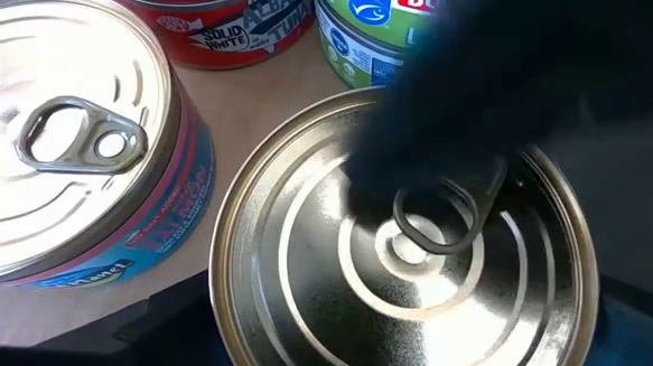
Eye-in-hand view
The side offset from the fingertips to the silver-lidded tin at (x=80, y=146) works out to 3 inches left.
